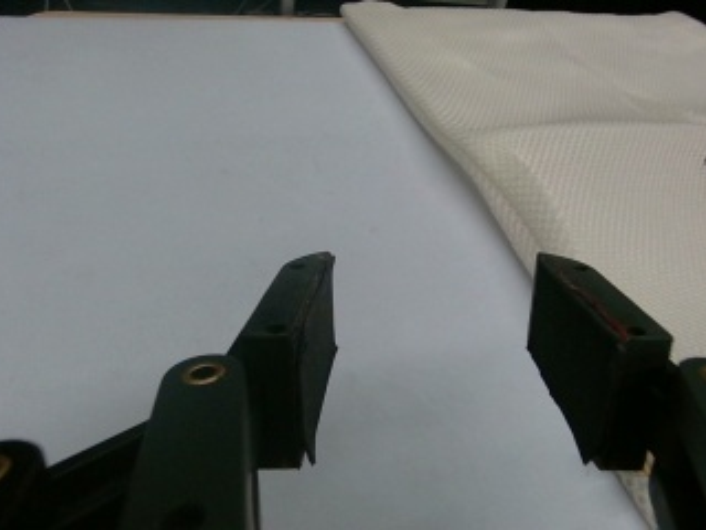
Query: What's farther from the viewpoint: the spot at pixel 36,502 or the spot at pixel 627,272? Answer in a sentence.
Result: Checking the spot at pixel 36,502 against the spot at pixel 627,272, the farther from the camera turns out to be the spot at pixel 627,272.
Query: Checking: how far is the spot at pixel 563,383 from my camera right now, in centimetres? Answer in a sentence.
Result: The range from the camera to the spot at pixel 563,383 is 8.7 cm.
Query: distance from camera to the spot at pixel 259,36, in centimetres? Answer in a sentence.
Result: The camera is separated from the spot at pixel 259,36 by 35.8 cm.
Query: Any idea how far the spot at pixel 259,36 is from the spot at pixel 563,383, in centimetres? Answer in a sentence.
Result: The actual distance between the spot at pixel 259,36 and the spot at pixel 563,383 is close to 34.8 cm.
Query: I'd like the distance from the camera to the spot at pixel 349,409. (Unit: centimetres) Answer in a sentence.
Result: In this image, the depth of the spot at pixel 349,409 is roughly 17.4 cm.
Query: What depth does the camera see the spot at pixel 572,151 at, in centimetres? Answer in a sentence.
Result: The estimated depth of the spot at pixel 572,151 from the camera is 26.0 cm.
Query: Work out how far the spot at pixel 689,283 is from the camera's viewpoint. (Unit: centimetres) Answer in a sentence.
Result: The estimated depth of the spot at pixel 689,283 from the camera is 22.6 cm.
